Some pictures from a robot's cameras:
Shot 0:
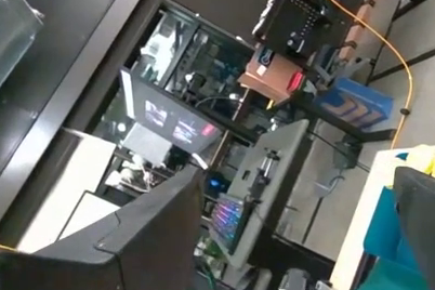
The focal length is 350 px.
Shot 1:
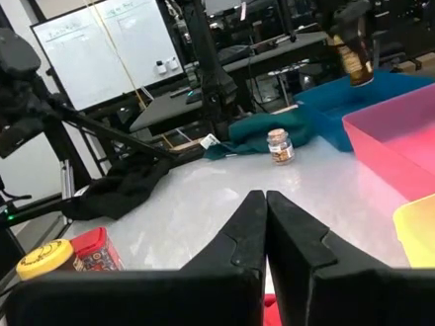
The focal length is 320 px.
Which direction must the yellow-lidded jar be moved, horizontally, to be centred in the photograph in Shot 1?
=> right
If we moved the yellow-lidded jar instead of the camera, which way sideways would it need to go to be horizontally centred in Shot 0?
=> left
